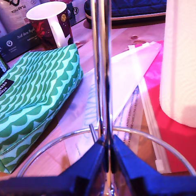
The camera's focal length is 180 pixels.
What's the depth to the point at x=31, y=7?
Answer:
396 mm.
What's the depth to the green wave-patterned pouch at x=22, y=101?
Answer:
287 mm.
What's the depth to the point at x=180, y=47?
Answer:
164 mm.
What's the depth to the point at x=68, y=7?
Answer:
455 mm.
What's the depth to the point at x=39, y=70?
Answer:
304 mm.
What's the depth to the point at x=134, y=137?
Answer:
233 mm.
